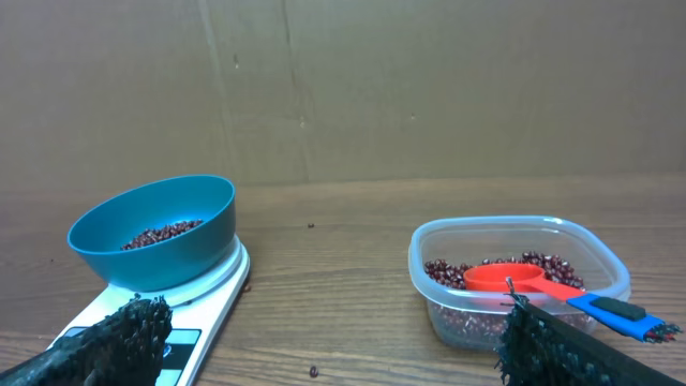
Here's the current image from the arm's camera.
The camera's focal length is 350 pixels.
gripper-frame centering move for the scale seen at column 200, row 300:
Left by 14.2 cm / down by 17.4 cm.
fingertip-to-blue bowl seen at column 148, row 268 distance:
28.2 cm.
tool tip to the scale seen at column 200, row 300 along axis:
19.9 cm.
